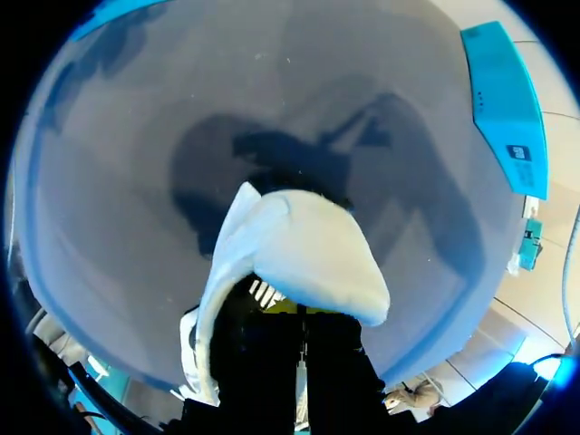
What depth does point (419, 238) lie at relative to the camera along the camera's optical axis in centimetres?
20.5

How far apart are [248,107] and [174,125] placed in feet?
0.214

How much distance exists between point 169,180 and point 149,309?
0.149m

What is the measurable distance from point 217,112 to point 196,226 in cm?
9.5

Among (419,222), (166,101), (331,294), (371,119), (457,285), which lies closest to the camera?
(331,294)

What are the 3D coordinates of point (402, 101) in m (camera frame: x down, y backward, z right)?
(-0.132, -0.155, 0.109)

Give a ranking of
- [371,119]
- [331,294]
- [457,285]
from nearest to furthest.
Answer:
[331,294], [371,119], [457,285]

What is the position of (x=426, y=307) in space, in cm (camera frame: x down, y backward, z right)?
(14.6, -25.6, 21.4)

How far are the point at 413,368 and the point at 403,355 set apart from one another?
0.168 m

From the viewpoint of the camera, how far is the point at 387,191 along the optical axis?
0.177 metres

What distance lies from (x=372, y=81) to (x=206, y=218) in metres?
0.204

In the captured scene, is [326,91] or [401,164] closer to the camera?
[326,91]

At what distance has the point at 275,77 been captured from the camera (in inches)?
4.94

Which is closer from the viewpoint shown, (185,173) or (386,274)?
(185,173)

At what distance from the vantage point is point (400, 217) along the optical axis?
0.188 m

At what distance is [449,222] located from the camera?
0.706ft

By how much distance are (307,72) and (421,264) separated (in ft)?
0.854

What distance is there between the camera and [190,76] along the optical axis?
0.107 metres

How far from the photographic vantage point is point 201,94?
0.115m

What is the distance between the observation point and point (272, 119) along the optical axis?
13.6 centimetres

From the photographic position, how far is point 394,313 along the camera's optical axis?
232 millimetres

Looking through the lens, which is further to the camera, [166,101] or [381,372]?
[381,372]

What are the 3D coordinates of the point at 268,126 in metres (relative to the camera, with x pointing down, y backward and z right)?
(-0.077, -0.137, -0.027)
